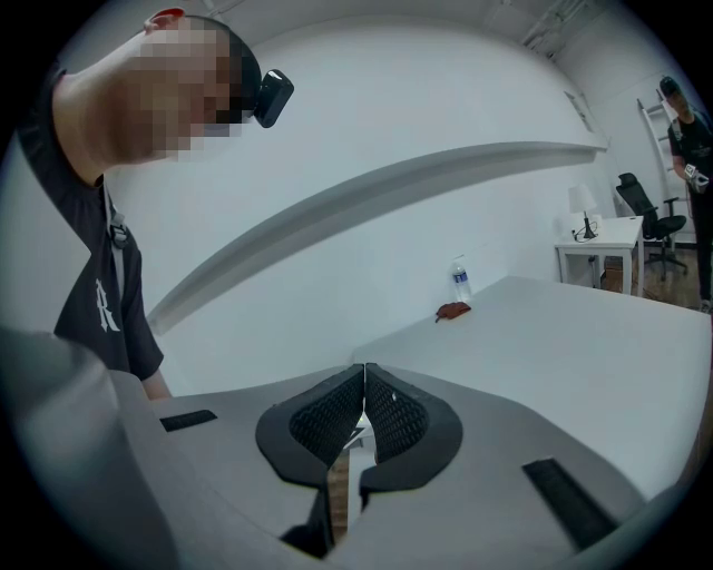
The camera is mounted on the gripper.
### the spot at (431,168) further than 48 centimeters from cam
yes

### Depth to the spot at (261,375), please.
roughly 86.1 centimeters

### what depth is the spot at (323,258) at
roughly 77.5 centimeters

